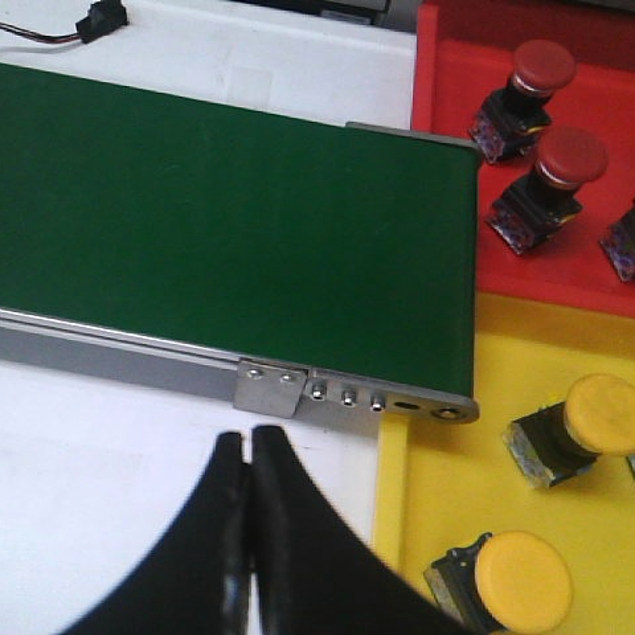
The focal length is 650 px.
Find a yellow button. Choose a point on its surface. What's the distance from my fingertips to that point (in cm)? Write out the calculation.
Where the fingertips would meet: at (256, 479), depth ≈ 11.7 cm
Yellow button: at (609, 416), depth ≈ 29.0 cm
Ahead = object depth − fingertip depth = 29.0 − 11.7 = 17.3 cm
Right of the fingertips ≈ 15.8 cm
Down from the fingertips ≈ 1.8 cm
Total distance = √(ahead² + right² + down²) = √(17.3² + 15.8² + 1.8²) = 23.5 cm
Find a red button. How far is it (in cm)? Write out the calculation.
Location: (544, 65)
Edges: (515, 66), (576, 66)
Span in the image = 576 − 515 = 61 px
True span ≈ 3.6 cm
Depth = focal length × true span ÷ span in the image = 650 × 3.6 ÷ 61 = 38.4 cm
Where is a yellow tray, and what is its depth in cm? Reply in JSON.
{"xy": [453, 486], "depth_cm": 34.6}
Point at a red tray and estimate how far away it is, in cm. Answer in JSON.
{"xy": [617, 98], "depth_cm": 48.4}
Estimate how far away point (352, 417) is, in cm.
36.5
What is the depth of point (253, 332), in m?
0.31
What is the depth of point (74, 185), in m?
0.34
